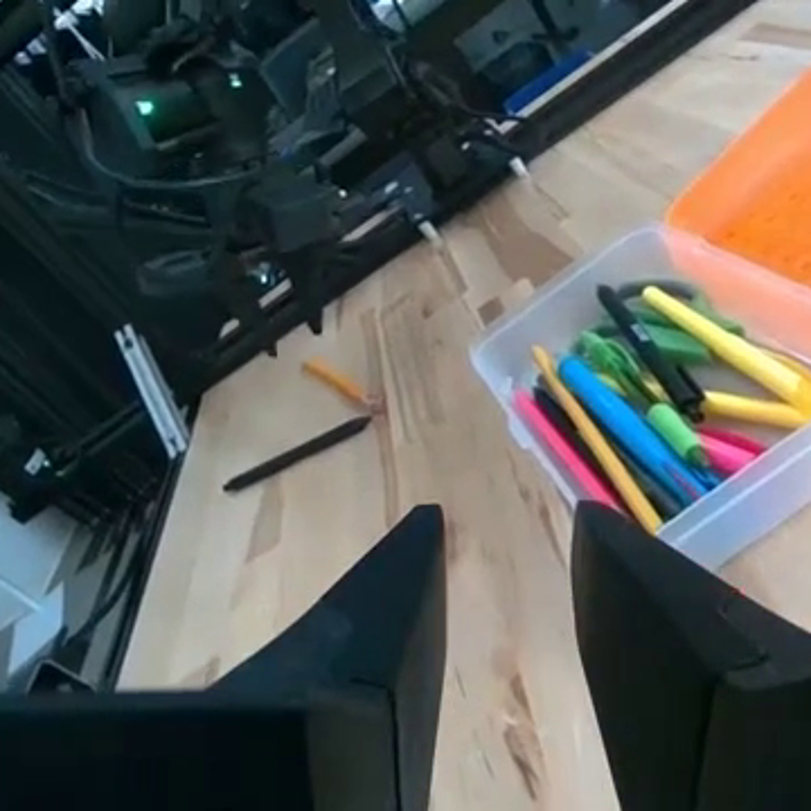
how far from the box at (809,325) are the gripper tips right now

9.8 inches.

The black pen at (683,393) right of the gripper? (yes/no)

Yes.

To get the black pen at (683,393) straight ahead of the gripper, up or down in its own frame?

Down.

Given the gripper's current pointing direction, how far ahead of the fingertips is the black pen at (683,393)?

8.3 inches.

